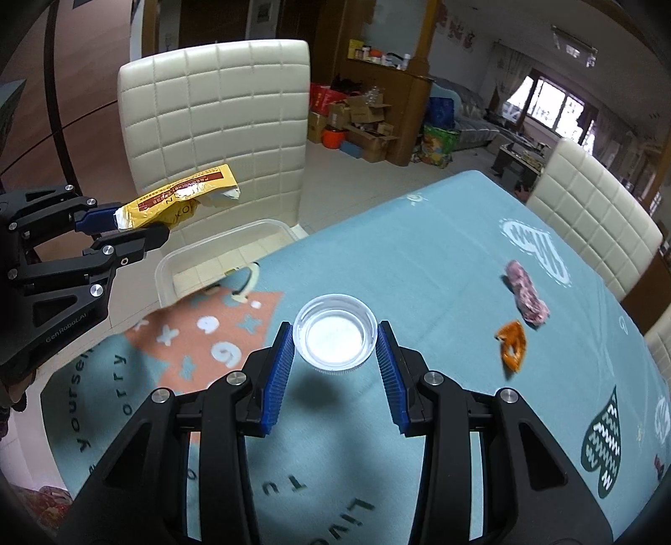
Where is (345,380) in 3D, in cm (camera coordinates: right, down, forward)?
(0.7, 7.9, 17.2)

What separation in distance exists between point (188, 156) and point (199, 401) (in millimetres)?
490

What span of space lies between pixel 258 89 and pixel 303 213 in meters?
1.105

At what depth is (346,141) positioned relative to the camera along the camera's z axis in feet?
7.041

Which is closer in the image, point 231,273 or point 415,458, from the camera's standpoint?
point 415,458

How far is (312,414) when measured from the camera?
0.499 feet

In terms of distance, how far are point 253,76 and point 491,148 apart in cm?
435.4

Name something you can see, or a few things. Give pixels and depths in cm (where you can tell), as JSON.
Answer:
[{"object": "white cap", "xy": [334, 338], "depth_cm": 12.3}, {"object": "pink wrapper", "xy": [526, 298], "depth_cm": 23.1}, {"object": "clear bin", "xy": [227, 247]}, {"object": "desk", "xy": [420, 260], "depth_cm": 26.5}, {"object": "orange scrap", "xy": [513, 344], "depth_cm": 20.3}]

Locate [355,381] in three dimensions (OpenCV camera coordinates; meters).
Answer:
(0.014, 0.080, 0.172)

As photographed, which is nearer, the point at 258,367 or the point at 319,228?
the point at 258,367

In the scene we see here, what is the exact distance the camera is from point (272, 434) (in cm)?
13.8

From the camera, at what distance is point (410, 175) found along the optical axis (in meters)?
2.078

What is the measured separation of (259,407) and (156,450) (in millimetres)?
34

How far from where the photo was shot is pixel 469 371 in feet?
0.610

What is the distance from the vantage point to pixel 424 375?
7.7 centimetres

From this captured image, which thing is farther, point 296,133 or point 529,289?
point 296,133

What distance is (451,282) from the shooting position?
251mm

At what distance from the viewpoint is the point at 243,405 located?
6.7 centimetres
